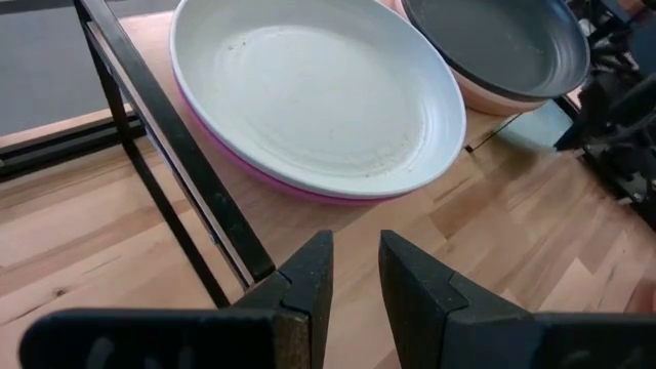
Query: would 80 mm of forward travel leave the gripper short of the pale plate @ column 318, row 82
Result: yes
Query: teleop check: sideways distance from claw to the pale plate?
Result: left: 19 mm
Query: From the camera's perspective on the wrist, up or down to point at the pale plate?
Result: up
